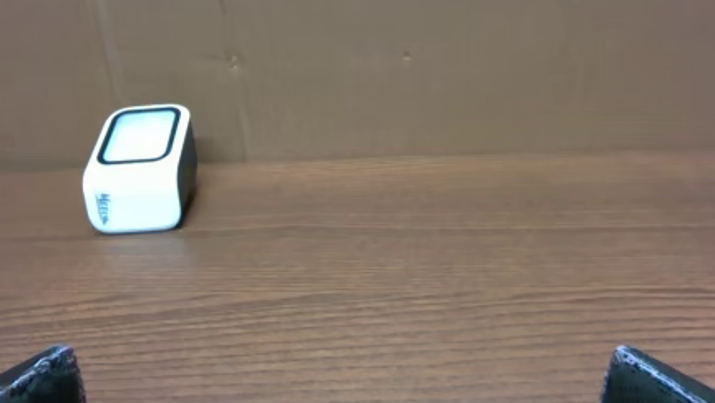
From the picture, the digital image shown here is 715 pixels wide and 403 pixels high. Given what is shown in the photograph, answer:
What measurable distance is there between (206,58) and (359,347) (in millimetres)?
390

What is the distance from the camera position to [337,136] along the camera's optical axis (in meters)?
0.633

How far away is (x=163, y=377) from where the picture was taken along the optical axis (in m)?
0.346

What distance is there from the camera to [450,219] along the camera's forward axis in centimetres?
50.0

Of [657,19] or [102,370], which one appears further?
[657,19]

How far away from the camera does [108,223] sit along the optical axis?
50.2cm

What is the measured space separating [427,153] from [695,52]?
0.978ft

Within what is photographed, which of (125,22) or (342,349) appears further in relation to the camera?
(125,22)

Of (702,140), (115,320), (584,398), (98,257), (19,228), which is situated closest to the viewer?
(584,398)

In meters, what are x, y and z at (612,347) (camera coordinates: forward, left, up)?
(0.349, -0.161, -0.092)

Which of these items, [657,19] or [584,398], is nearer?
[584,398]

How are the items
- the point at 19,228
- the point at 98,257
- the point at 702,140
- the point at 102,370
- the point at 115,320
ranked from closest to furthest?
the point at 102,370 < the point at 115,320 < the point at 98,257 < the point at 19,228 < the point at 702,140

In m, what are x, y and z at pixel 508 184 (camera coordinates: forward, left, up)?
(0.554, -0.153, 0.017)

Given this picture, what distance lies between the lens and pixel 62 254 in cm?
48.4

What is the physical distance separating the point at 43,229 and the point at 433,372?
1.360 feet

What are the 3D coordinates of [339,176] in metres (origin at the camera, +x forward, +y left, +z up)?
(0.594, 0.021, 0.028)

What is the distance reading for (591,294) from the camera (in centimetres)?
39.6

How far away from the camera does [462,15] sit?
56.0 cm

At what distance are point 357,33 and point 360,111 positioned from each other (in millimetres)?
89

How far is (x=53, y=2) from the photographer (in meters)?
0.577

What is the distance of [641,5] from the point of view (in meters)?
0.545

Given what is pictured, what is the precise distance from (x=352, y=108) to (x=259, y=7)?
5.93 inches

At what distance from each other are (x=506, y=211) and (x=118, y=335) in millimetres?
345
